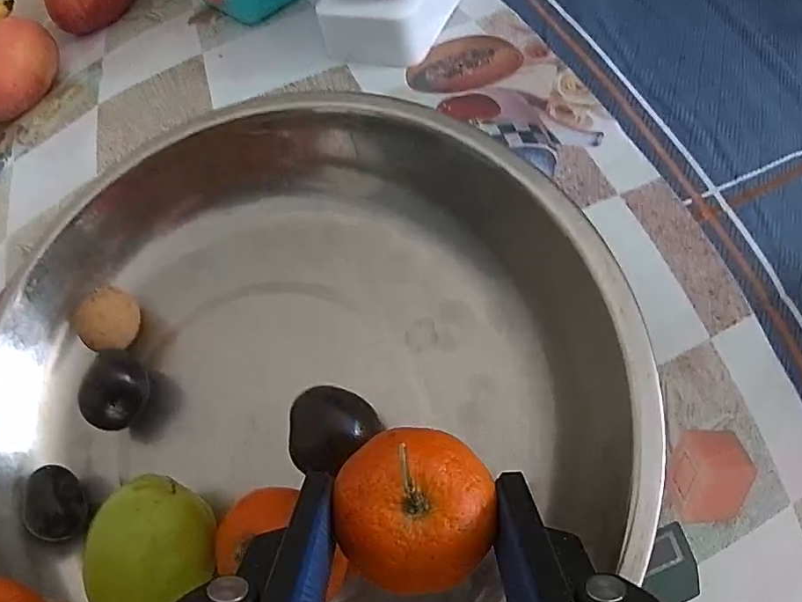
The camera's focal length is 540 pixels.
The steel bowl near (359, 243) stays where it is. Does the orange near (412, 497) need to move up or down in the image to get there?
A) down B) up
=> B
Does the steel bowl near (359, 243) lie farther from the camera than the orange near (412, 497), or closer to it?
A) farther B) closer
=> A
Is the orange near (412, 497) too wide for the robot's fingers, which open to 2.3 cm?
A) Yes B) No
=> A
